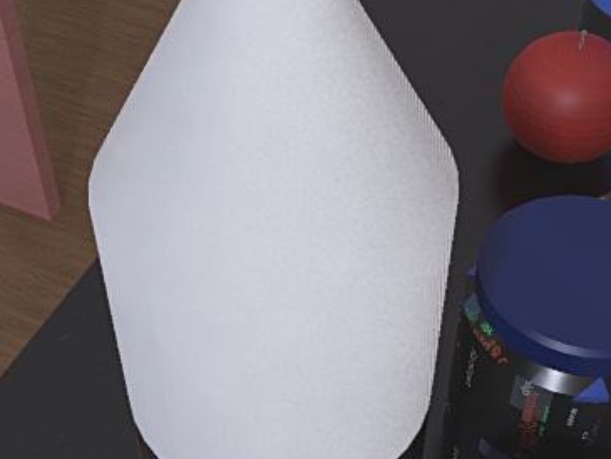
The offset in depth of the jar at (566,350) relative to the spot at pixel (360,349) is 12.5cm.
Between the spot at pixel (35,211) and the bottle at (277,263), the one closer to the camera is the bottle at (277,263).
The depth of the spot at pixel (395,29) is 69.1cm.
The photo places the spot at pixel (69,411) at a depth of 49.3cm.
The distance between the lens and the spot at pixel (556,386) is 38.2cm.
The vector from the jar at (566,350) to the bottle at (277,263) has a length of 17.6cm.
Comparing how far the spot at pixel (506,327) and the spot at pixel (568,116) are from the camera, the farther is the spot at pixel (568,116).
